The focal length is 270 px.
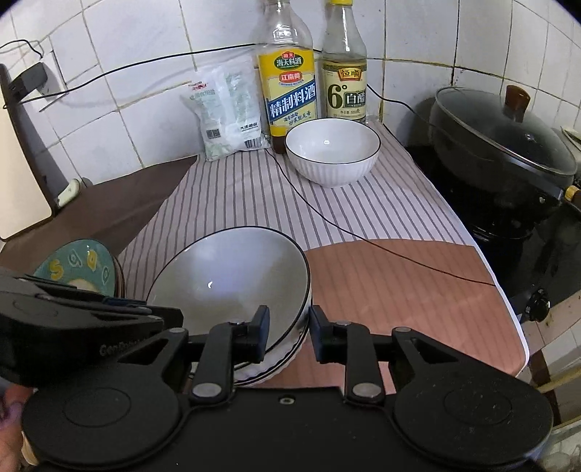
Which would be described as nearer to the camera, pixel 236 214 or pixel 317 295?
pixel 317 295

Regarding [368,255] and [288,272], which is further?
[368,255]

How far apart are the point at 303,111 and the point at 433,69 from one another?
0.277 metres

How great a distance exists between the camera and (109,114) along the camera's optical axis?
34.1cm

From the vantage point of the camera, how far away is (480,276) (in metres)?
0.237

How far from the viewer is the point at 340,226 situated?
0.983 feet

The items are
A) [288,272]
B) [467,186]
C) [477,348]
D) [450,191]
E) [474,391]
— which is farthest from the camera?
[450,191]

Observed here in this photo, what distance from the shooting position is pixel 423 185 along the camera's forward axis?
0.330 meters

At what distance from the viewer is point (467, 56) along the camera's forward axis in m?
0.319

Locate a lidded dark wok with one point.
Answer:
[501,145]

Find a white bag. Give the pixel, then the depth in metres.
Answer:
(229, 109), 0.356 metres

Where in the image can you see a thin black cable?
(364,239)

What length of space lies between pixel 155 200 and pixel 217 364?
1.202 ft

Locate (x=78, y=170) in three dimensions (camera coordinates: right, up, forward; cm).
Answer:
(-41.8, 16.2, 40.3)

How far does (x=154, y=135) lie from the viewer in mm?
398

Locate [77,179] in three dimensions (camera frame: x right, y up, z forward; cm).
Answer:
(-41.1, 14.0, 39.6)

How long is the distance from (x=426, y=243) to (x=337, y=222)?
10.5cm

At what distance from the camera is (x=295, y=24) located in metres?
0.260

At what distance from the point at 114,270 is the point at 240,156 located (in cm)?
26.4

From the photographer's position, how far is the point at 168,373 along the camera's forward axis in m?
0.064
